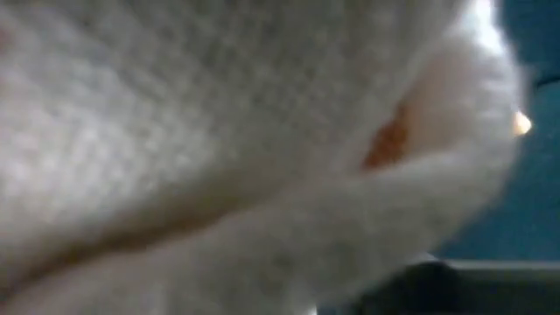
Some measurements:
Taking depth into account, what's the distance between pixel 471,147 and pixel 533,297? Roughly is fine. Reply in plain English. approx 6 cm
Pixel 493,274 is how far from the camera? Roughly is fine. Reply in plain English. It's roughly 3 cm from the lens.
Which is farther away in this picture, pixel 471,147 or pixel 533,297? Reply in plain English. I think pixel 471,147.
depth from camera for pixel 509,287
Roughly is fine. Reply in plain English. The depth is 3 cm.
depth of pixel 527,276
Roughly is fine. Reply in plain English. Looks like 3 cm.
